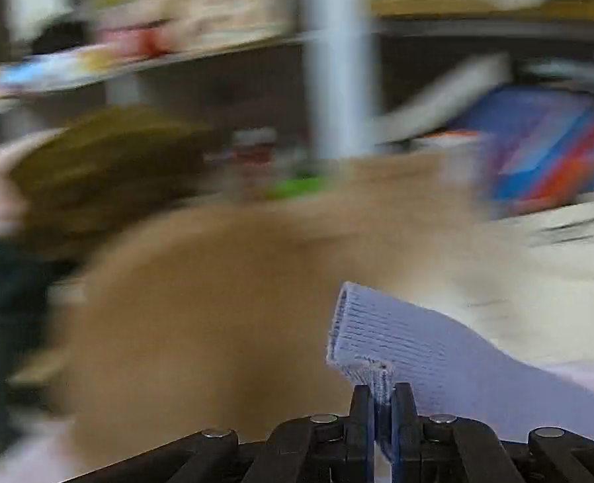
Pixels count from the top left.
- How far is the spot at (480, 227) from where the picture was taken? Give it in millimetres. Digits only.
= 467
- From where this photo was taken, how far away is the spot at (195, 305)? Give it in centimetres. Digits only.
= 33.2
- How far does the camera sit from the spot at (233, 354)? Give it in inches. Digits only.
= 12.9
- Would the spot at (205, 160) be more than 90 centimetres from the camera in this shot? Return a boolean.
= False
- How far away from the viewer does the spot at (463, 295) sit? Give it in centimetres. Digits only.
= 40.1
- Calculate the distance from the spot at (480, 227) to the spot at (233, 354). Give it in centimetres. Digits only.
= 28.0
